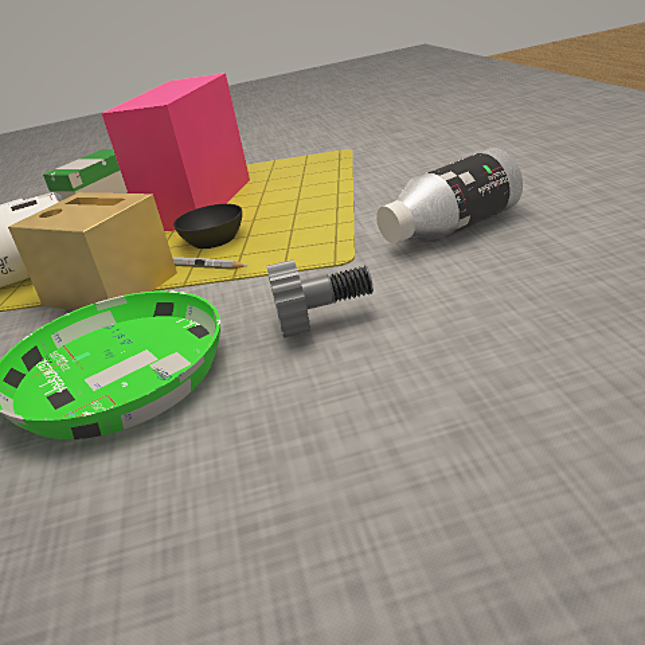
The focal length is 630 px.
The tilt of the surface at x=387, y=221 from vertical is 0°.
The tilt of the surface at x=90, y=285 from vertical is 0°.
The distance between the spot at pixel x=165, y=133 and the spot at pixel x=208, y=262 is 13.9 cm.
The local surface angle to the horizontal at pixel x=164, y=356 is 0°.
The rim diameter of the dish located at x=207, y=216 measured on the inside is 6.1 cm.
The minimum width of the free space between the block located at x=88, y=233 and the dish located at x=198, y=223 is 3.5 cm.
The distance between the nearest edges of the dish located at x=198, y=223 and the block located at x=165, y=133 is 0.7 cm.
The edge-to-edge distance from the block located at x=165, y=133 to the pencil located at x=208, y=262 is 7.3 cm.
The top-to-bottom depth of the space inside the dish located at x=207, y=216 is 2.0 cm.
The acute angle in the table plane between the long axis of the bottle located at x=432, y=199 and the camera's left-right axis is 33°.
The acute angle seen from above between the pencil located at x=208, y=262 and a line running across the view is 25°.
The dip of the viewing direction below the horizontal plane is 30°.
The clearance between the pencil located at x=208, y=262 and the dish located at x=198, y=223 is 2.3 cm.
